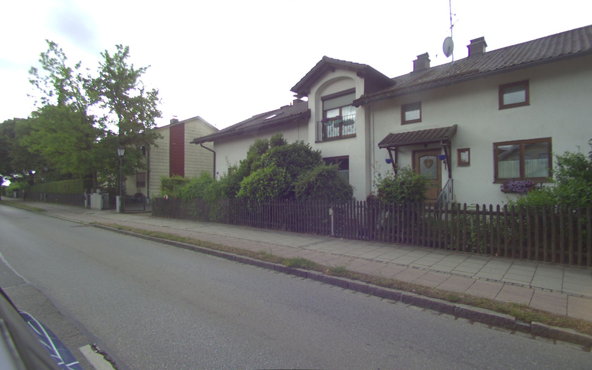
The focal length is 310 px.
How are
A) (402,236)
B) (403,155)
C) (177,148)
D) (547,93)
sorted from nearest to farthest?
(402,236)
(547,93)
(403,155)
(177,148)

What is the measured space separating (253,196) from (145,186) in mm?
21193

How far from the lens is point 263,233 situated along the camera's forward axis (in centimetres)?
961

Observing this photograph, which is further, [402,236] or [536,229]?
[402,236]

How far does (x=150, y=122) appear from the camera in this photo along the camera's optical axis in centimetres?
2473

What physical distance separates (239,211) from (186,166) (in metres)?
20.8

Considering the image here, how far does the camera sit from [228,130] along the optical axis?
63.1ft

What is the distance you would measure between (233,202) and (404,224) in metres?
7.24

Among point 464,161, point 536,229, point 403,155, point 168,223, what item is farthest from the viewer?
point 168,223

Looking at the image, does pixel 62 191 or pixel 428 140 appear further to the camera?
pixel 62 191

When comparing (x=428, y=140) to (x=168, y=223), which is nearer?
(x=428, y=140)

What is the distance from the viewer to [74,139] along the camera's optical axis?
21.8 m

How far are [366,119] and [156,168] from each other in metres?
22.0

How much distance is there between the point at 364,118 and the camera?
1260 centimetres

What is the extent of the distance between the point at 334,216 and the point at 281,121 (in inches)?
289

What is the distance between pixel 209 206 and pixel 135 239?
12.1 feet

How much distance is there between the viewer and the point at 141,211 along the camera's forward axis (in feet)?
72.9

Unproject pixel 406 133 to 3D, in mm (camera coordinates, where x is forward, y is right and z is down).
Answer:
(11518, 4310, -1827)

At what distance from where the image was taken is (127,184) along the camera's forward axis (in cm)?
3160

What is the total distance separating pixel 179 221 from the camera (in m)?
13.9

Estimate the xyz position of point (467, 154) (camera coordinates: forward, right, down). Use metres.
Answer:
(11.82, 6.75, -1.10)

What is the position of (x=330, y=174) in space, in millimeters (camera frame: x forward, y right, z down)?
(9496, 1223, -290)

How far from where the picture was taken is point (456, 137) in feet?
34.8
